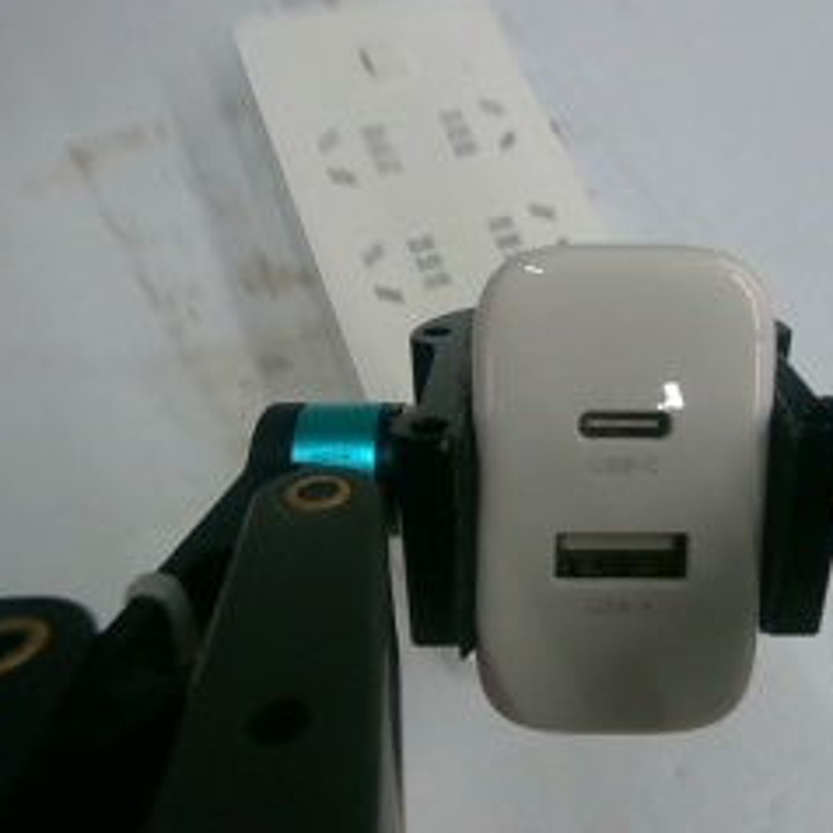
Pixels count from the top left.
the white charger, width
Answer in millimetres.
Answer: 35 mm.
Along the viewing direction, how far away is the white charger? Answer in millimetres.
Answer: 91 mm.
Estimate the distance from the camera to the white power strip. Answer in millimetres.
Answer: 231 mm.
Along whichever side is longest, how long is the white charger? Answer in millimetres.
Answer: 61 mm.
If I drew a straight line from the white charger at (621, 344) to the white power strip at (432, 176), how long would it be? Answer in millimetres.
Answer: 159 mm.
